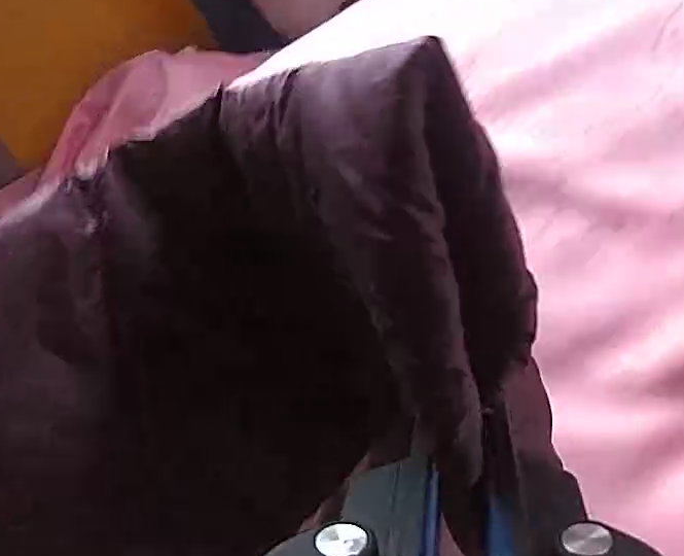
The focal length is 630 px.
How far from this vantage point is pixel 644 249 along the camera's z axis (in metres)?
0.210

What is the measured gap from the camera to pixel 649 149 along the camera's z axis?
9.20 inches

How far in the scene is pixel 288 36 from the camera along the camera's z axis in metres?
0.874

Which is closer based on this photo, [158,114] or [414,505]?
[414,505]

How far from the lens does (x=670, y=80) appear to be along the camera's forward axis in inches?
9.80

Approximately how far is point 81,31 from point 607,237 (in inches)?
36.25

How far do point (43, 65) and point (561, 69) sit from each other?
0.881 m

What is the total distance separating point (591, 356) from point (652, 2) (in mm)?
214

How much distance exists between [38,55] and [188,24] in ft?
0.833

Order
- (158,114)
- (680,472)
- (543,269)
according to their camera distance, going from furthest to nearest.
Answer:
(158,114) → (543,269) → (680,472)

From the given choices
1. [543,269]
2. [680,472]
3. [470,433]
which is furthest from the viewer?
[543,269]

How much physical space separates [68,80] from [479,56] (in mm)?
815

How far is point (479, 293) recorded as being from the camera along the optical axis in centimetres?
11.4

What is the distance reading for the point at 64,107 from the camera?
3.058ft

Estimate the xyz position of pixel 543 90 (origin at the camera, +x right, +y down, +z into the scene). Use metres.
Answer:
(0.095, -0.090, 0.281)

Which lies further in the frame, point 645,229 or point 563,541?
point 645,229

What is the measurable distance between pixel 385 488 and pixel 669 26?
28.5 cm

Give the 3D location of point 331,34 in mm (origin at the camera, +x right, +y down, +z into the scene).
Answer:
(-11, -163, 403)

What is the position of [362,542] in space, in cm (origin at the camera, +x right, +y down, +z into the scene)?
(0.2, 3.5, 7.9)

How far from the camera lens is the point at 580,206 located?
0.768 feet

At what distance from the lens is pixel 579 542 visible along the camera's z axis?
7.4 centimetres

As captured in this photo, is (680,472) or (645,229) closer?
(680,472)

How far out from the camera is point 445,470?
100mm
